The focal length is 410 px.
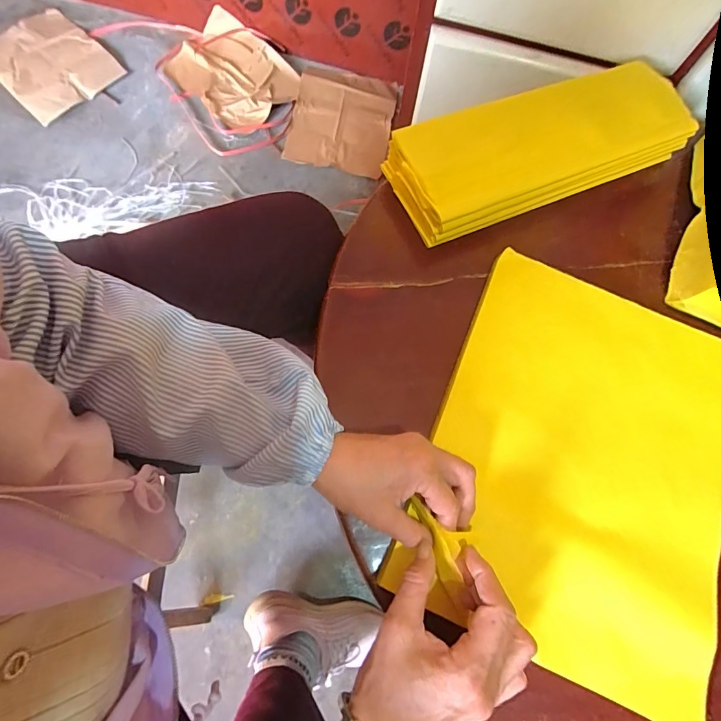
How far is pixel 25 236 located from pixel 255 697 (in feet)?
1.88

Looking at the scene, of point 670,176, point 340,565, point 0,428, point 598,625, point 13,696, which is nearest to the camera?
point 0,428

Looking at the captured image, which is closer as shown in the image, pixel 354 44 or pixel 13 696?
pixel 13 696

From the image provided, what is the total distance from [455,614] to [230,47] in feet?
4.80

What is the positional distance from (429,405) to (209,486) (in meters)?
0.62

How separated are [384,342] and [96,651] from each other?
312 mm

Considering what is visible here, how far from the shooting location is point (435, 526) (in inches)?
12.98

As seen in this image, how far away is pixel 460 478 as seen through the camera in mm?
331

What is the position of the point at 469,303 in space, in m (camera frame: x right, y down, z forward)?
(0.114, -0.060, 0.431)

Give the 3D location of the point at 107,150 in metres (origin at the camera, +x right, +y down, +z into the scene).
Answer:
(-0.672, -0.558, 1.088)

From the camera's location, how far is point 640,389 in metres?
0.41

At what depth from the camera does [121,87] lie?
1.14 m

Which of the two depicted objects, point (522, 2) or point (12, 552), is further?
point (522, 2)

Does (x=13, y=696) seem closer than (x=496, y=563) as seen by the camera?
Yes

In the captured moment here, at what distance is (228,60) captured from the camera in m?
1.19

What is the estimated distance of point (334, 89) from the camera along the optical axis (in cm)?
116.2

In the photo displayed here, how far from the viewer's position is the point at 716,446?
38.6 centimetres

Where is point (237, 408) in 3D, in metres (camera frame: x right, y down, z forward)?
(-0.088, 0.034, 0.294)

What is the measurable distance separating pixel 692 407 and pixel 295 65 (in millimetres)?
1344

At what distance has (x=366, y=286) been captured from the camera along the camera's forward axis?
0.43 meters

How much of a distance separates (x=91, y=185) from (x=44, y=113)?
259 millimetres

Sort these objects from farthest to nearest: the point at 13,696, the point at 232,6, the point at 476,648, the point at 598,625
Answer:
the point at 232,6
the point at 598,625
the point at 476,648
the point at 13,696

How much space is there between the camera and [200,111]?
3.689 ft
